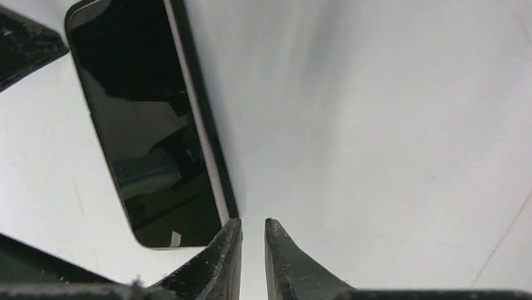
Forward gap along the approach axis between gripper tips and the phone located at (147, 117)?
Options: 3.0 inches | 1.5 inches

3.0 inches

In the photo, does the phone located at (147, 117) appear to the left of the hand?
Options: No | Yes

Yes

